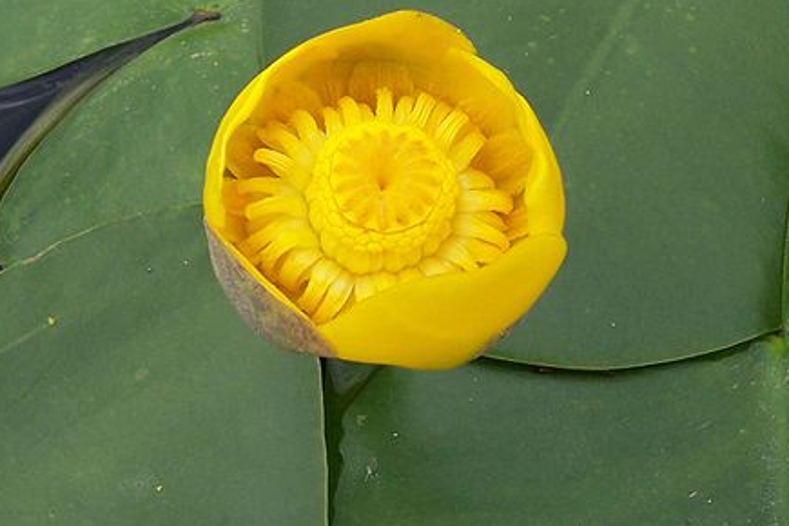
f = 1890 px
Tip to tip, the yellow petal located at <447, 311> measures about 0.033 metres.
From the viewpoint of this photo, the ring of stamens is 0.270 metres away.
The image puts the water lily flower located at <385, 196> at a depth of 0.270 metres.
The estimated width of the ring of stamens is 0.037 metres.
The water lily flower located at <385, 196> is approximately 0.051 metres in width.
